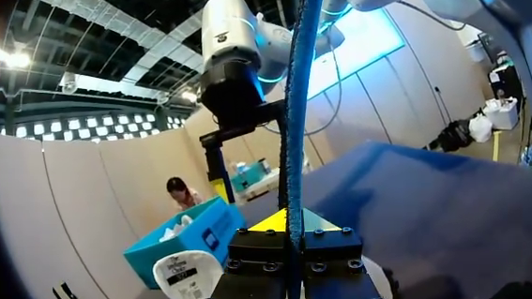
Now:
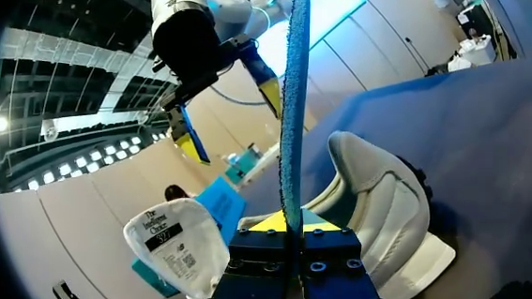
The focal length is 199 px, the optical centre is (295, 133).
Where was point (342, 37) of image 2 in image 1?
[374, 76]
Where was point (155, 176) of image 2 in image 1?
[160, 162]
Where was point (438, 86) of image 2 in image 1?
[449, 171]
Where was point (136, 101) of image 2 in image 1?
[160, 81]
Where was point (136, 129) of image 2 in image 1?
[153, 107]
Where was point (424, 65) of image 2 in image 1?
[447, 117]
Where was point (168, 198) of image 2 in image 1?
[169, 187]
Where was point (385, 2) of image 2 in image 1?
[423, 47]
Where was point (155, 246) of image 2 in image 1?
[174, 281]
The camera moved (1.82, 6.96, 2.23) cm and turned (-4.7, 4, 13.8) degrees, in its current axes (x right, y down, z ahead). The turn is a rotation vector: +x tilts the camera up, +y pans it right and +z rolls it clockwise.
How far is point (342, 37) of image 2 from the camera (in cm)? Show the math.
Same point in image 1: (374, 76)
Lens distortion: too large to triangulate
Depth by eye ≈ 201.2 cm
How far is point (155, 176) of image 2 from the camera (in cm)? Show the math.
Same point in image 1: (160, 162)
Lens distortion: too large to triangulate
Depth by eye ≈ 199.7 cm
